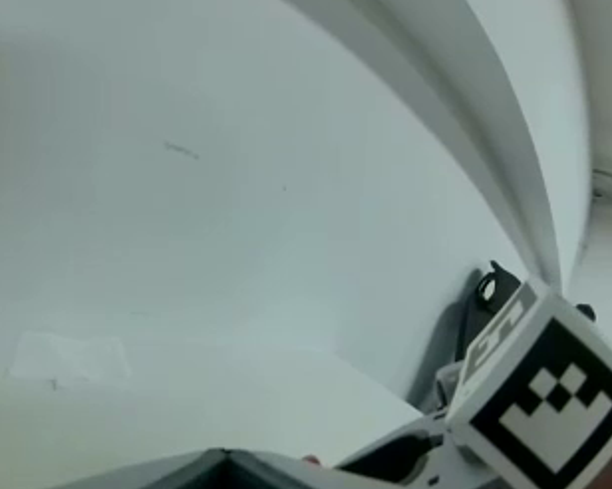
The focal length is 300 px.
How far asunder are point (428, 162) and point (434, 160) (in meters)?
0.031

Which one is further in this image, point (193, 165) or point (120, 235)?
point (193, 165)

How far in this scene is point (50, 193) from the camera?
26.2cm

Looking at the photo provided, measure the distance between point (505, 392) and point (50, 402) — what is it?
339 millimetres

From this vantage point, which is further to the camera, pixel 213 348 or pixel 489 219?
pixel 489 219

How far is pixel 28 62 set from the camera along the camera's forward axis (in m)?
0.222

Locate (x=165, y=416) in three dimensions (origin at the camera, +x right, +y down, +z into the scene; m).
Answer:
(-0.137, 0.172, 0.245)

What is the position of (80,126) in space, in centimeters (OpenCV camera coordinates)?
(-24.1, -14.6, 27.3)

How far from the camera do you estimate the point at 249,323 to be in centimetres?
47.6

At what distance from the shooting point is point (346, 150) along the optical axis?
21.44 inches

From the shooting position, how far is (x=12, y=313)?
0.787ft

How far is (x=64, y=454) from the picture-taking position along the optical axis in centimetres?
14.5

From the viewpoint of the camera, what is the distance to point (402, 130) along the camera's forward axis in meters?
0.639

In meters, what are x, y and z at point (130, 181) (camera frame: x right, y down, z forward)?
(-0.205, -0.083, 0.322)

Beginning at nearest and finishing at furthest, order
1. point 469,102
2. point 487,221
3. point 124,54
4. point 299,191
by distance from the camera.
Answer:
1. point 124,54
2. point 299,191
3. point 469,102
4. point 487,221

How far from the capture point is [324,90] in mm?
490

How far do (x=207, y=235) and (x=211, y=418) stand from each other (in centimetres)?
24.1

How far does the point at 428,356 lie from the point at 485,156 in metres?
0.691

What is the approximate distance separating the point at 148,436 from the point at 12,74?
0.407 m

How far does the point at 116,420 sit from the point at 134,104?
1.153 feet

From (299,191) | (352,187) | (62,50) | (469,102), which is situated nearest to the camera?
(62,50)

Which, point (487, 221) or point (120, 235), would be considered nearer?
point (120, 235)

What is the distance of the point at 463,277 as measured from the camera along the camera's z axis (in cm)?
103.5
